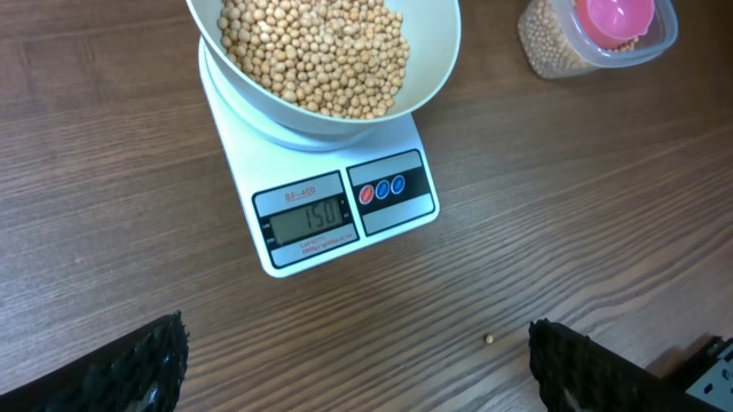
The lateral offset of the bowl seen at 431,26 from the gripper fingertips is 1.8in right.
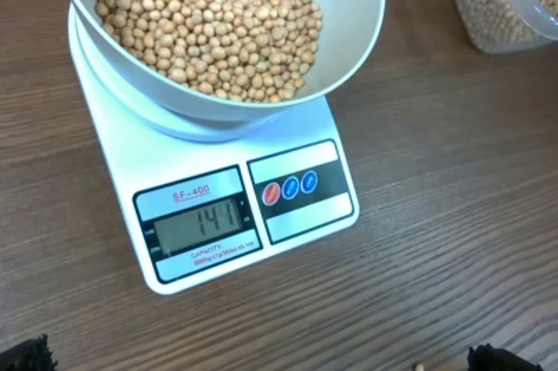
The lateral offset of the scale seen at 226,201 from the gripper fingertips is 1.1in left.
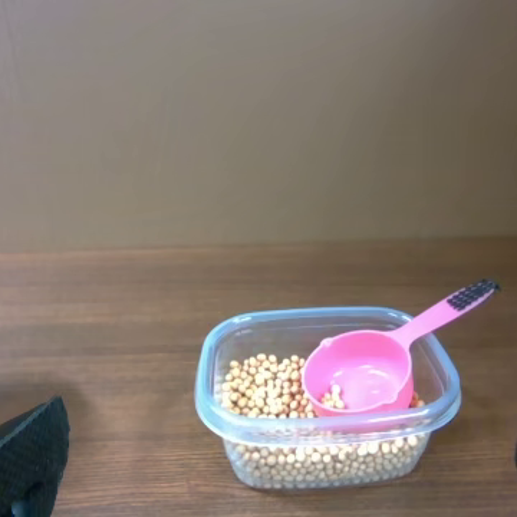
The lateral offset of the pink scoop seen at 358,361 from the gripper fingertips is 1.8in right.
